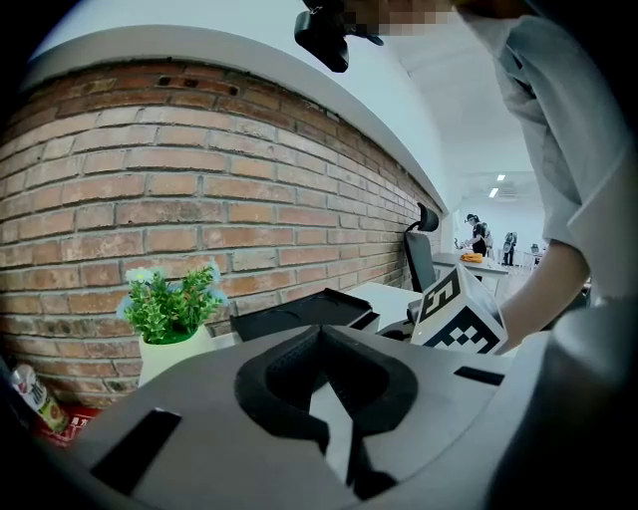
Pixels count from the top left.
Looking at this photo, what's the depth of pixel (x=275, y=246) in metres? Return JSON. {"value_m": 0.408}
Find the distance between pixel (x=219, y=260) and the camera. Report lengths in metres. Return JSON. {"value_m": 0.319}
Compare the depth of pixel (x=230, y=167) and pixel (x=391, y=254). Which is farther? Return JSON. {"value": "pixel (x=391, y=254)"}
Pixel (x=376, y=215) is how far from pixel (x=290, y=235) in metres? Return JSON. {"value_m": 0.512}
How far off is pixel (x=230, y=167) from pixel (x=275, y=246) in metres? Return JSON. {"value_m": 0.236}
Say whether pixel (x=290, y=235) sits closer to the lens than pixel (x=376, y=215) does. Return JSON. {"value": true}
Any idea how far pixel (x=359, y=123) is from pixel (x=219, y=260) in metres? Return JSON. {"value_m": 0.724}
